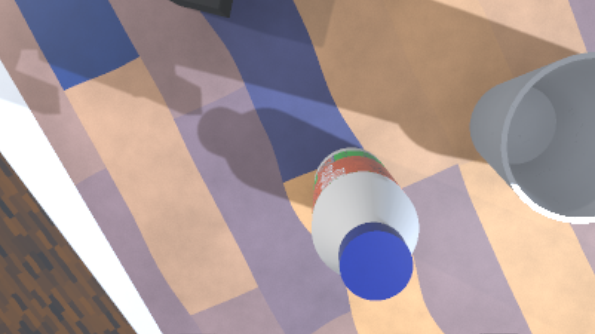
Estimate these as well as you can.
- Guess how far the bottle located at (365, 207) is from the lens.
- 0.223 metres
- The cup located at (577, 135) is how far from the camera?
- 0.319 metres
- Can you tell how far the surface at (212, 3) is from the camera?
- 0.311 metres
